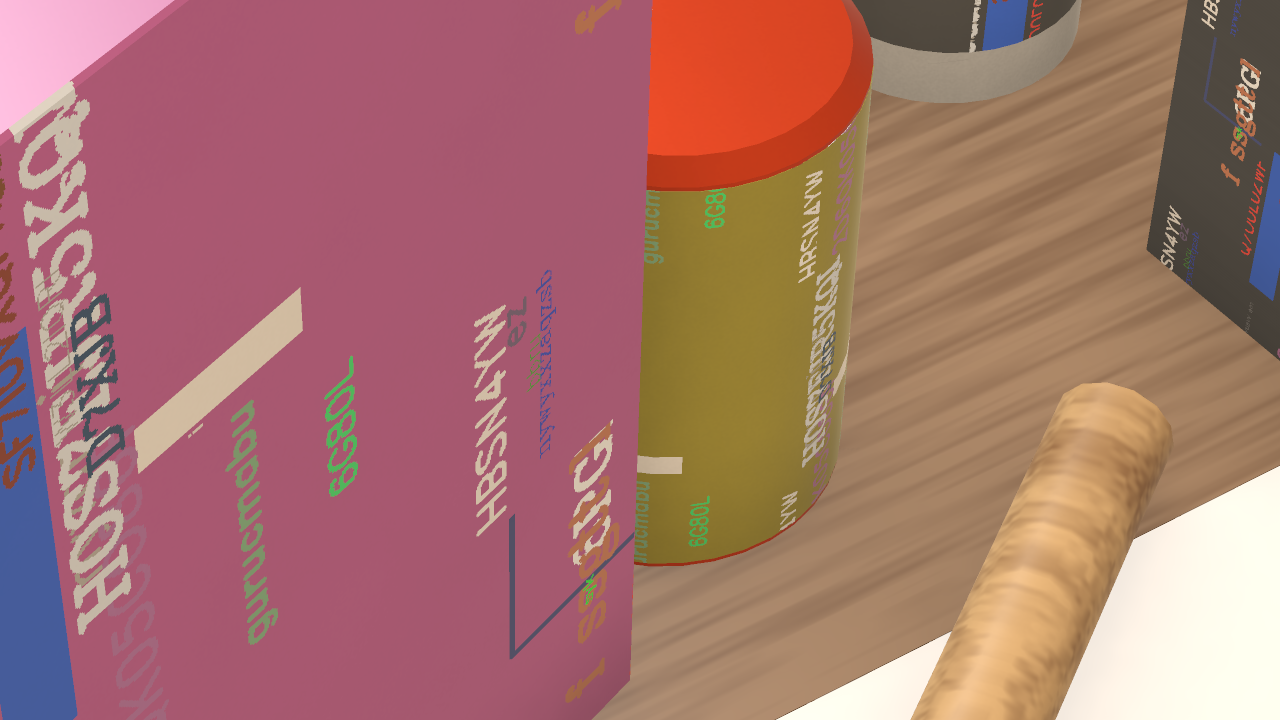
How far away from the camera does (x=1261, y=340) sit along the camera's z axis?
2.584 ft

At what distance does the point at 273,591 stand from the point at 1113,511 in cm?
20.6

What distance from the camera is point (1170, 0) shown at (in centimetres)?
86.8

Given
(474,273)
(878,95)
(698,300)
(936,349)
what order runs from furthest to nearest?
(878,95) → (936,349) → (698,300) → (474,273)

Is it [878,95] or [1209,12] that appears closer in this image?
[1209,12]

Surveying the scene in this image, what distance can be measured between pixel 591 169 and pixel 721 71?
7.9cm

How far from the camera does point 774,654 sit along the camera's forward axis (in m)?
0.73

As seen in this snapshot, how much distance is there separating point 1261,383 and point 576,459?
190 millimetres

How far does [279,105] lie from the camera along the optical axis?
519 millimetres

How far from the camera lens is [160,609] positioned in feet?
1.82

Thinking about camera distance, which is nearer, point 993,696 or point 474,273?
point 474,273

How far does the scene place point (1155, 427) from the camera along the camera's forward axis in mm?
742

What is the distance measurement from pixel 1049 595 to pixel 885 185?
0.14 meters

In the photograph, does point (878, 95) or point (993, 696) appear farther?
point (878, 95)

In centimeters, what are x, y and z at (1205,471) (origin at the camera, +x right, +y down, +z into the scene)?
(11.5, 2.3, 76.4)

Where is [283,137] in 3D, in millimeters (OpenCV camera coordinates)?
(-50, -31, 524)

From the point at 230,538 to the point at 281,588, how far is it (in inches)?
0.92

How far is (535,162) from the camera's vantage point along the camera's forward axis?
0.59 meters

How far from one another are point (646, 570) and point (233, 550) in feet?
0.61

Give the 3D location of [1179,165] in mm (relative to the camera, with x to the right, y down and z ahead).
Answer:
(113, -41, 785)

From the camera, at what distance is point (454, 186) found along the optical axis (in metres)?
0.57

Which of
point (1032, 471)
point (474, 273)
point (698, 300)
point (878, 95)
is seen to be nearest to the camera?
point (474, 273)

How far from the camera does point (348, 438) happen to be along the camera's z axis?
0.58m
